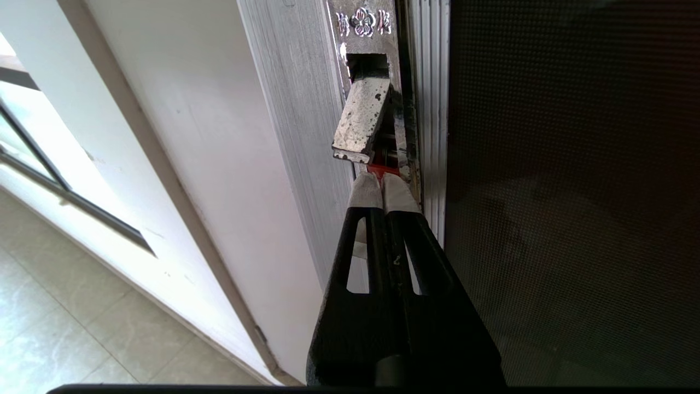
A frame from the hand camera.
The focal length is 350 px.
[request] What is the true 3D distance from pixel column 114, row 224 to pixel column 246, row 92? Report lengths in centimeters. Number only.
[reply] 147.8
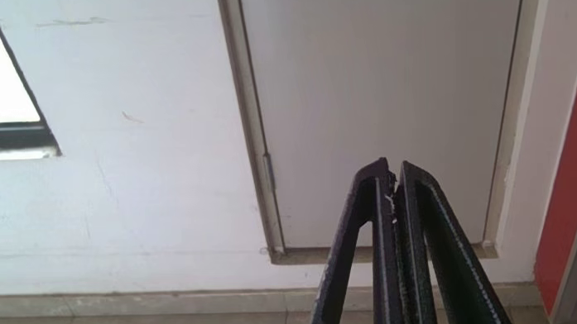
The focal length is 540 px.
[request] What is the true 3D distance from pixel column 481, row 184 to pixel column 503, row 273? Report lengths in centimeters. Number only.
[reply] 27.7
